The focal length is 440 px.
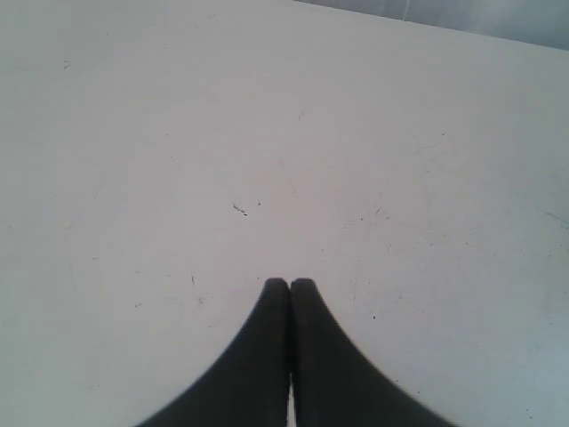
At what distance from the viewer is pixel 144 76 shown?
17.35 inches

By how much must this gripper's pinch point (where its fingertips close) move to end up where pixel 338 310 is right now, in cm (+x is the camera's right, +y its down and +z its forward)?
(3.3, 4.0, 15.2)

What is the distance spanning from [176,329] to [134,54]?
0.332 meters

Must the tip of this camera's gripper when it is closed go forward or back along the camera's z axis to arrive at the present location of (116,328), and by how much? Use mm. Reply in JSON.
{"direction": "forward", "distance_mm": 124}

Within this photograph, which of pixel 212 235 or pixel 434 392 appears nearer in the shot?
pixel 434 392

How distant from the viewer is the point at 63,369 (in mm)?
225

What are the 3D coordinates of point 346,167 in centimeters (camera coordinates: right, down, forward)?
(5.5, -2.3, 38.0)

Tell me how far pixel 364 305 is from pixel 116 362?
146 millimetres

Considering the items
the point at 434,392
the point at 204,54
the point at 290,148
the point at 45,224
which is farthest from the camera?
the point at 204,54

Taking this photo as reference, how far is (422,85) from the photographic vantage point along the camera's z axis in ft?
1.714

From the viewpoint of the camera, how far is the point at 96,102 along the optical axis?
0.396 m

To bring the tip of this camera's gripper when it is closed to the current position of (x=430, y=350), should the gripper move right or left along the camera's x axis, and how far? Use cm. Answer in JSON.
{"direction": "right", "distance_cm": 8.6}

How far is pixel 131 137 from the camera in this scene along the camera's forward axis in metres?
0.366

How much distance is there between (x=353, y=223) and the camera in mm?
330

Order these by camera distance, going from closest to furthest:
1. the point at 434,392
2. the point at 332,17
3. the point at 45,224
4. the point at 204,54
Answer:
the point at 434,392, the point at 45,224, the point at 204,54, the point at 332,17

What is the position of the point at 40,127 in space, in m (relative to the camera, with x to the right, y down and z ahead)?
(-0.196, -0.053, 0.358)

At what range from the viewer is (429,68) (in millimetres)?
559

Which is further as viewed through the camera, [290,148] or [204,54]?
[204,54]

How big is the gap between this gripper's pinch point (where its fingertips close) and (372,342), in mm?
158

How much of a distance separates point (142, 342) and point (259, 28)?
0.449m

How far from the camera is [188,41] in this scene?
1.691 ft

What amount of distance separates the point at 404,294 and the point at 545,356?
3.52 inches

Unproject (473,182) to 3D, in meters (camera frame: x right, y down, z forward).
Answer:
(0.170, -0.010, 0.393)

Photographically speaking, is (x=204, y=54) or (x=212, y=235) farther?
(x=204, y=54)

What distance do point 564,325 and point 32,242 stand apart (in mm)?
347

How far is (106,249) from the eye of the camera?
0.281 meters

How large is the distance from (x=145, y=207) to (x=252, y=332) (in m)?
0.242
